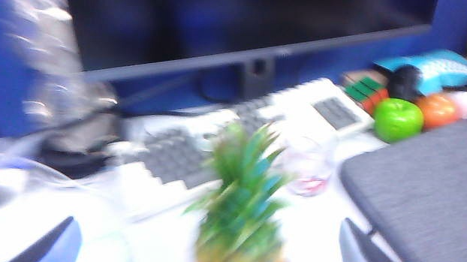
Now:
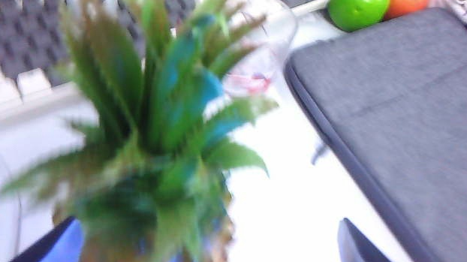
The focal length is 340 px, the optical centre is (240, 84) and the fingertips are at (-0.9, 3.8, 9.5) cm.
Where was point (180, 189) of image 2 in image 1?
[254, 211]
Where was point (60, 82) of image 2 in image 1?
[192, 186]
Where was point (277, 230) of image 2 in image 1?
out of view
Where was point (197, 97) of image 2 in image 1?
[257, 166]
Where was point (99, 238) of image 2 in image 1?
[213, 238]
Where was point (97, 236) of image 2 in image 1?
[212, 237]
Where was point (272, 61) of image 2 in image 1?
[325, 167]
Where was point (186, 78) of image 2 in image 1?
[254, 158]
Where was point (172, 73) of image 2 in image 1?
[248, 156]
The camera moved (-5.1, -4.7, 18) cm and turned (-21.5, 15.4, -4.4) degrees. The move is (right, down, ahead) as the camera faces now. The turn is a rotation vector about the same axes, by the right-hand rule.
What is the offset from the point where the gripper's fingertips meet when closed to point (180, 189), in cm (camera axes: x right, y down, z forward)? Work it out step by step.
Same point in image 1: (254, 211)
Lens distortion: small
Without the rotation = (254, 211) rotated by (21.5, -15.4, 4.4) degrees = (158, 76)
Parallax in y = 76 - 189 = -113 px
Pixels from centre = 76 - 84 = -8 px
Depth = (focal length · move down - pixels from centre · move ahead) / parallax = (340 · (-4.7) - (-8) · 18) / (-113) = (-1598 - (-144)) / (-113) = -1454 / (-113) = 12.9 cm
Right of the camera = (x - centre x) · depth / focal length = (180 - 240) · 12.9 / 340 = -2.3 cm
Down from the camera = (y - centre y) · depth / focal length = (189 - 84) · 12.9 / 340 = 4.0 cm
From the fingertips = (right, down, depth) - fingertips = (-2.3, 4.0, 12.9) - (-0.9, 3.8, 9.5) = (-1.4, 0.2, 3.4) cm
Between the fingers? no
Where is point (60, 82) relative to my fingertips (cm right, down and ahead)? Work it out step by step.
Same point in image 1: (192, 186)
Lens distortion: small
Without the rotation = (192, 186) rotated by (21.5, -15.4, 4.4) degrees = (92, 50)
Parallax in x = 92 - 60 = 32 px
Pixels from centre = 92 - 240 = -148 px
Depth = (focal length · move right - pixels from centre · move ahead) / parallax = (340 · (-5.1) - (-148) · 18) / 32 = (-1734 - (-2664)) / 32 = 930 / 32 = 29.1 cm
Right of the camera = (x - centre x) · depth / focal length = (60 - 240) · 29.1 / 340 = -15.4 cm
Down from the camera = (y - centre y) · depth / focal length = (82 - 84) · 29.1 / 340 = -0.2 cm
From the fingertips = (right, down, depth) - fingertips = (-15.4, -0.2, 29.1) - (-0.9, 3.8, 9.5) = (-14.5, -4.0, 19.6) cm
Between the fingers? no
